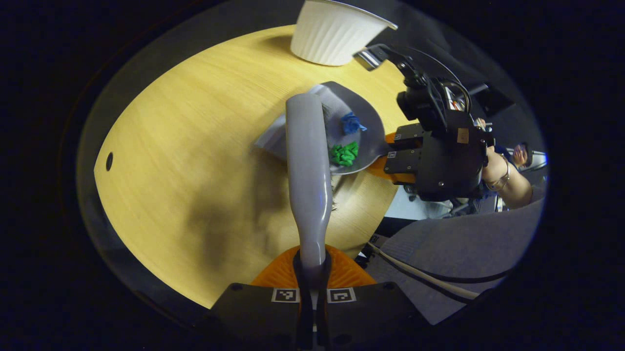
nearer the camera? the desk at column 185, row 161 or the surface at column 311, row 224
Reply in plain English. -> Depth-wise, of the desk at column 185, row 161 and the surface at column 311, row 224, the nearer is the surface at column 311, row 224.
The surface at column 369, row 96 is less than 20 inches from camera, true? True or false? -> true
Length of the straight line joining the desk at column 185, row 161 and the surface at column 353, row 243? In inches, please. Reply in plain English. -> The distance separating the desk at column 185, row 161 and the surface at column 353, row 243 is roughly 12 inches.
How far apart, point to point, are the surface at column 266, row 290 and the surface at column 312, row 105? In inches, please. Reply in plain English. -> The vector from the surface at column 266, row 290 to the surface at column 312, row 105 has a length of 6 inches.
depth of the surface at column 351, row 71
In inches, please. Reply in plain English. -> Looking through the camera, the surface at column 351, row 71 is about 11 inches away.
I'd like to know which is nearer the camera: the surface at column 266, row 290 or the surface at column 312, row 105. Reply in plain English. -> Looking at the surface at column 266, row 290 and the surface at column 312, row 105, the camera sits closer to the surface at column 266, row 290.
